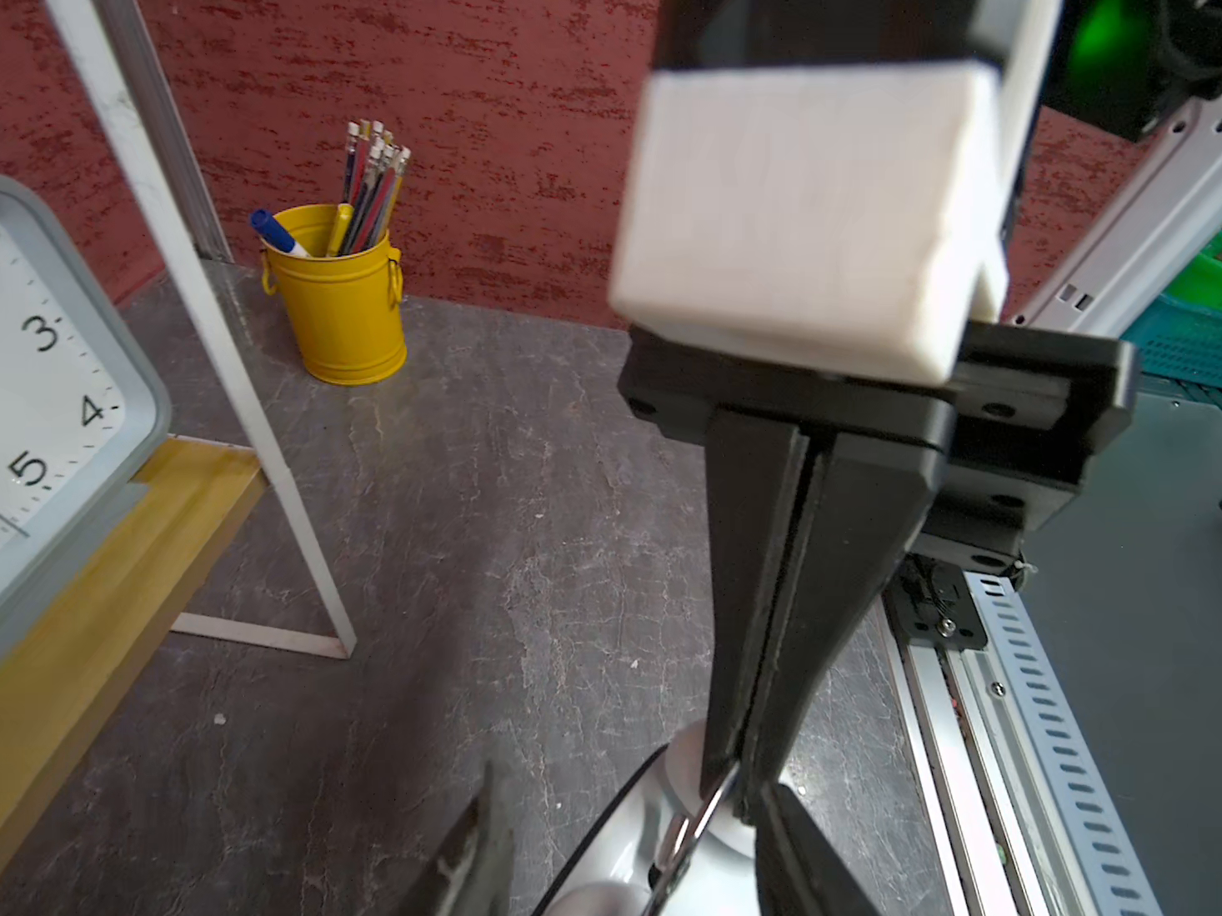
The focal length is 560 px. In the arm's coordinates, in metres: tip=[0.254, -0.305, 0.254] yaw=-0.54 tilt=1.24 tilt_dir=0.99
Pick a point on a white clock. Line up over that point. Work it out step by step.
White clock: pixel (2, 393)
Going straight down, the gripper lands at: (612, 871)
Offset right in the image ≈ -0.202 m
Offset up in the image ≈ 0.119 m
Image right, in the arm's axes = (cos(yaw), sin(yaw)) = (cos(-0.54), sin(-0.54)) = (0.858, -0.514)
Image up, in the arm's axes = (-sin(yaw), cos(yaw)) = (0.514, 0.858)
Move = offset right · image right + offset up · image up = -0.202 · (0.858, -0.514) + 0.119 · (0.514, 0.858) = (-0.112, 0.206) m
Target = tip + move = (0.254, -0.305) + (-0.112, 0.206) = (0.142, -0.099) m
Distance to move = √((-0.112)² + 0.206²) = 0.234 m
Already lined up (within 0.02 m)? 0.234 ≥ 0.02, so no
